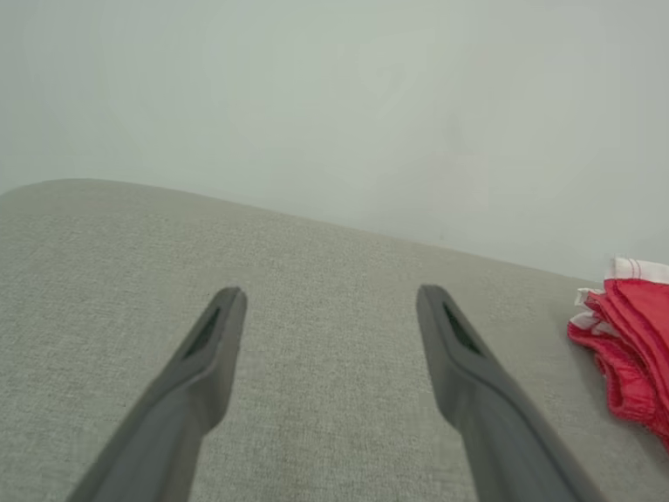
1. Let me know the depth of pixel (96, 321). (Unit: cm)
That's 23.8 centimetres.
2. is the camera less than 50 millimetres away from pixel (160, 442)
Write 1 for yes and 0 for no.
0
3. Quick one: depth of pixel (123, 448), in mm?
That's 62 millimetres.
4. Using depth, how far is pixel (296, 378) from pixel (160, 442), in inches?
Roughly 6.7 inches.
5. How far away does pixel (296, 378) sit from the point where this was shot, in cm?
22.9 centimetres.
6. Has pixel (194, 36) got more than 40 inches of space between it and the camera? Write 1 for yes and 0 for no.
0
